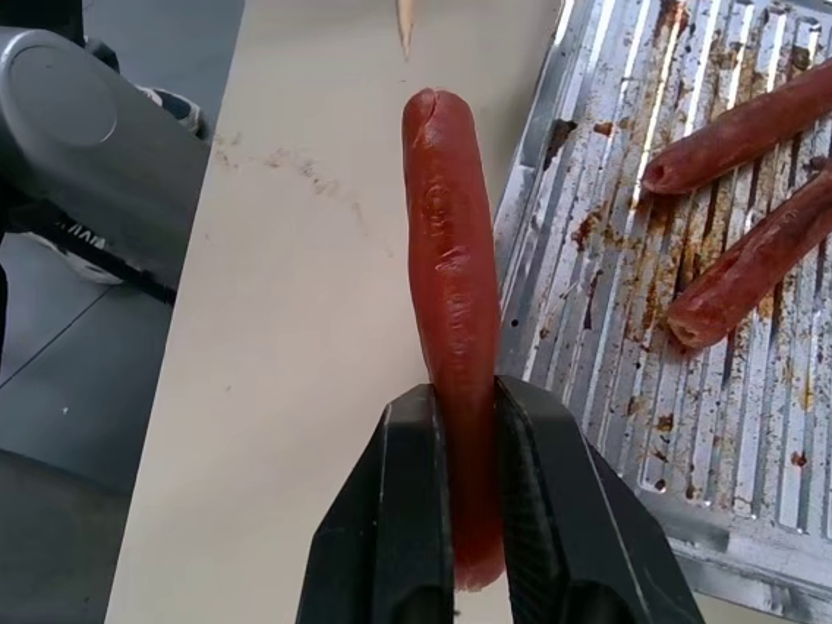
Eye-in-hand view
Grasp planning: width of the reddish-brown sausage @ 451,260, in centimeters? Reply in plain English.
Around 1.2cm across.
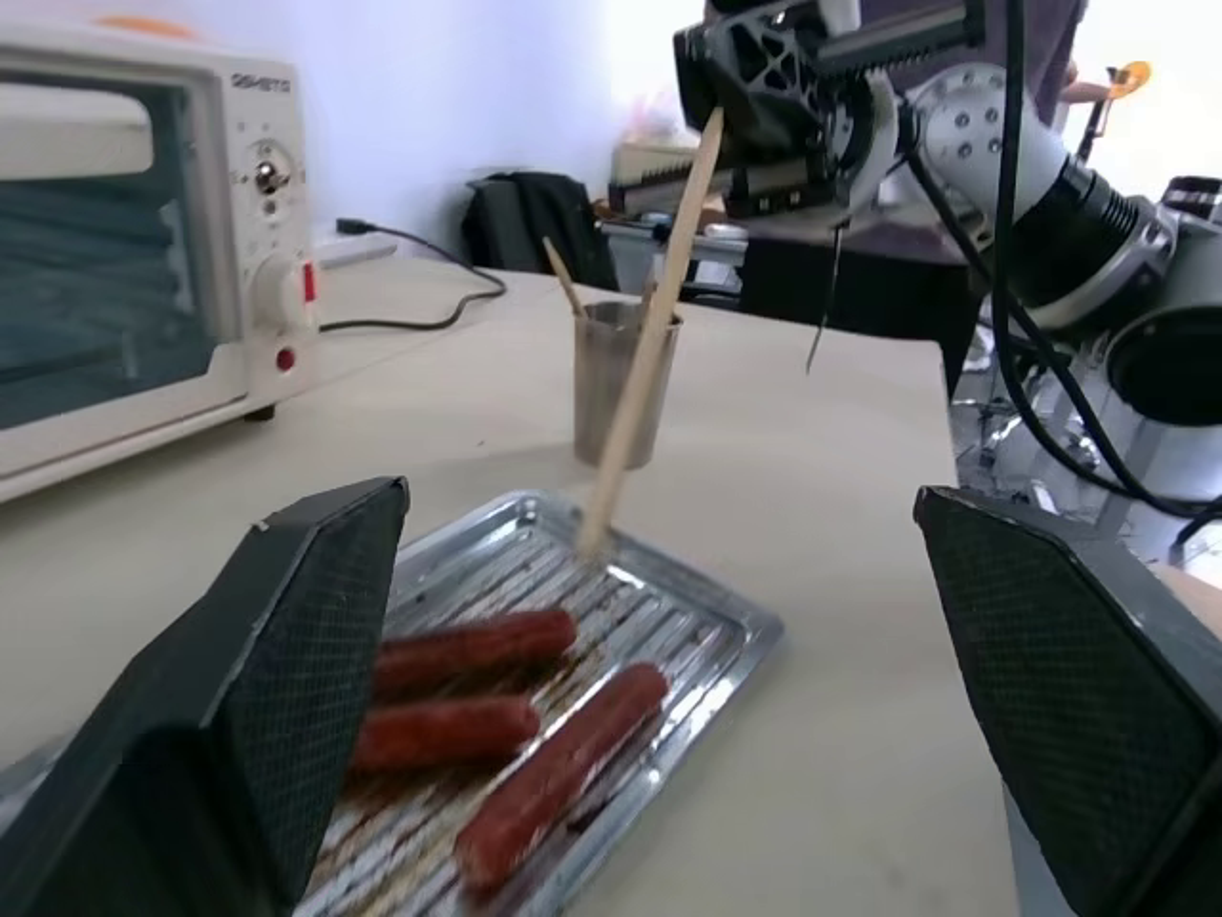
Grasp planning: width of the sausage @ 527,803, in centimeters? Reply in plain English.
Around 1.7cm across.
